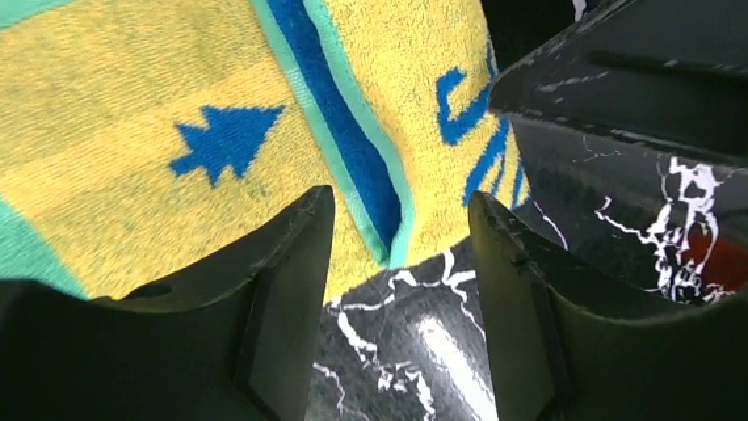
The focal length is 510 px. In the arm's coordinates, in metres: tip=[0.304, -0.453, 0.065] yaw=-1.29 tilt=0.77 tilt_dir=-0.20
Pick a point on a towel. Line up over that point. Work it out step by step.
Towel: at (167, 105)
Going straight down, the gripper lands at: (362, 172)
Gap right in the picture ≈ -0.061 m
Gap up in the picture ≈ 0.025 m
Picture right, in the arm's axes = (cos(yaw), sin(yaw)) = (cos(-1.29), sin(-1.29)) = (0.277, -0.961)
Picture up, in the arm's axes = (-sin(yaw), cos(yaw)) = (0.961, 0.277)
Move = gap right · picture right + gap up · picture up = -0.061 · (0.277, -0.961) + 0.025 · (0.961, 0.277) = (0.007, 0.066) m
Goal = tip + move = (0.304, -0.453) + (0.007, 0.066) = (0.311, -0.387) m
Distance to move = √(0.007² + 0.066²) = 0.066 m
Lined up before moving (within 0.02 m)? 0.066 ≥ 0.02, so no
